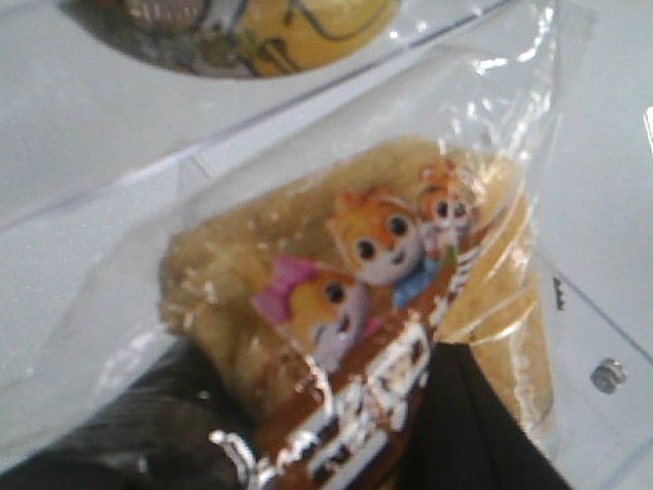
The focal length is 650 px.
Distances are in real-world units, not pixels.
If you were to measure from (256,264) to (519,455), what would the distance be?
4.6 centimetres

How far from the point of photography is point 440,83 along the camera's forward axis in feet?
0.906

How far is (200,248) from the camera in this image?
10.8 centimetres

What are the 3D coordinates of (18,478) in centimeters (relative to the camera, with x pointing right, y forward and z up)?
(-3.4, 7.4, -2.6)

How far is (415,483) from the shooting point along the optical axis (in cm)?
8.4

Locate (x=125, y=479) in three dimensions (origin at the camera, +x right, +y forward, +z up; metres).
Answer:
(-0.023, 0.075, -0.027)

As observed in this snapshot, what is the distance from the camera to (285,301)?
0.315 feet

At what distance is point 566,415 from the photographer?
28.5 cm

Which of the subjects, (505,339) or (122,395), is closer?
(122,395)

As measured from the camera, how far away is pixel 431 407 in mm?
94

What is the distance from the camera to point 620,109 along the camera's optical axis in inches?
15.77

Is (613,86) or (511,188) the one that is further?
(613,86)

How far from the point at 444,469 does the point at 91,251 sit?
25.7 cm

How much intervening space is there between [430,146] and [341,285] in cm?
4.3

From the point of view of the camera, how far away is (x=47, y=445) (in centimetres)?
8.1

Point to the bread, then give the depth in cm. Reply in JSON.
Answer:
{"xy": [365, 335], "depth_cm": 9.6}

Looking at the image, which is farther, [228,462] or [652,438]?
[652,438]
